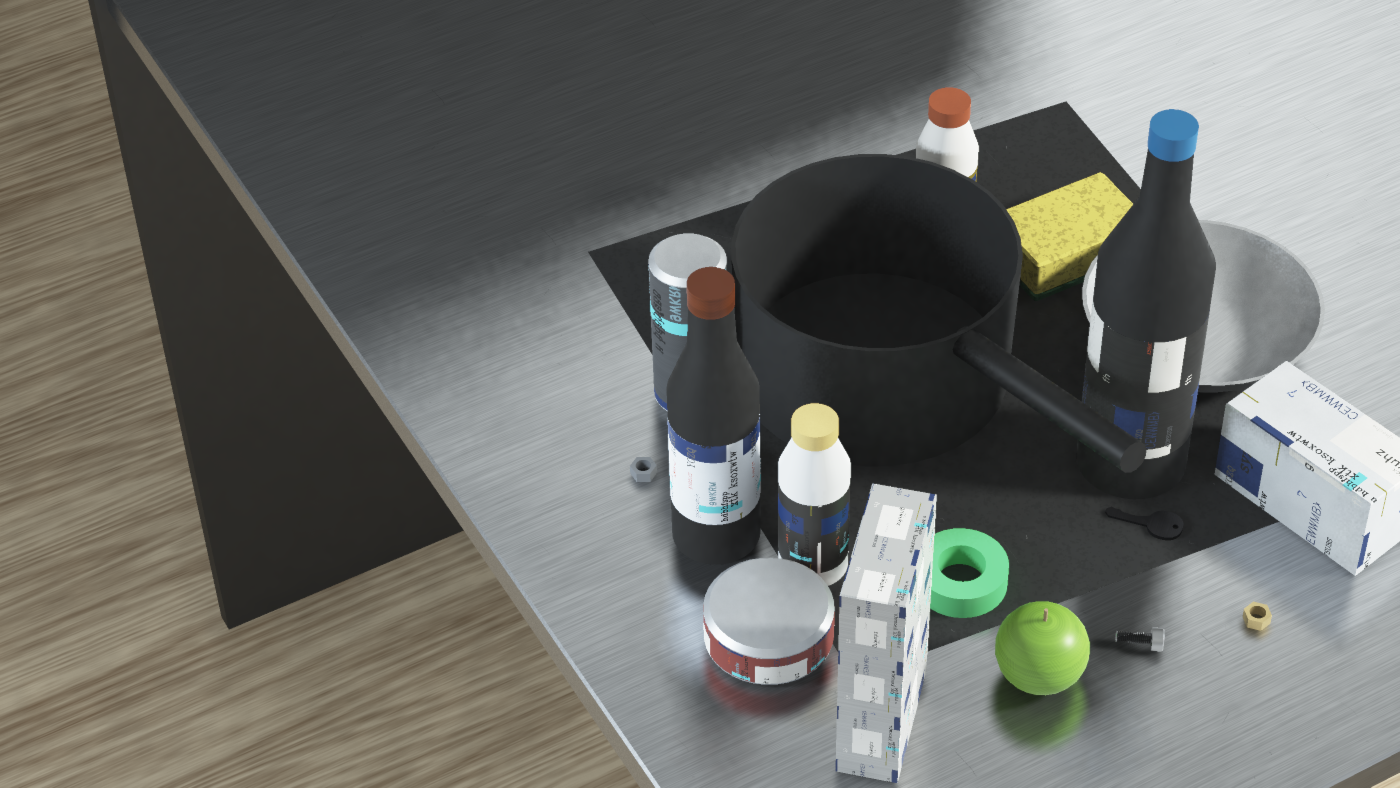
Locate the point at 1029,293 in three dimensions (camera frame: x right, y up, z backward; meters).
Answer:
(0.241, 0.073, -2.085)

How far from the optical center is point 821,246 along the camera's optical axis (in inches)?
81.70

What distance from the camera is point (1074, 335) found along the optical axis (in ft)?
6.75

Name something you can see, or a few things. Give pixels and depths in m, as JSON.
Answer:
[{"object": "nut", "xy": [643, 464], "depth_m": 1.973}, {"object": "box", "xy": [884, 632], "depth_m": 1.681}]

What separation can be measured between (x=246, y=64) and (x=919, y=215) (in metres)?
0.59

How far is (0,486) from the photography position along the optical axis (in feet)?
10.21

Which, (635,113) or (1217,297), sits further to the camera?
(635,113)

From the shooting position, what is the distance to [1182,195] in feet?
5.84

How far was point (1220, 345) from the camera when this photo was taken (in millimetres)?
2042

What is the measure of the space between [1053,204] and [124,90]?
84.2 centimetres

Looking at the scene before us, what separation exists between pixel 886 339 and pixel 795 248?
9.3cm

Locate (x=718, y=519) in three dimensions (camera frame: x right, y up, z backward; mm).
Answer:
(12, -83, -1880)

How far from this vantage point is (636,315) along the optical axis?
2082 mm

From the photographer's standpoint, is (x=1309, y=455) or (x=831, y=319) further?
(x=831, y=319)

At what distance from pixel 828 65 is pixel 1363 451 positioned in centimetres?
60.4

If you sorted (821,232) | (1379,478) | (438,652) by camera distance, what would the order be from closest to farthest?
1. (1379,478)
2. (821,232)
3. (438,652)

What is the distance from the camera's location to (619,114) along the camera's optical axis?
224.2 centimetres

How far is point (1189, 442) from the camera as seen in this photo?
76.51 inches
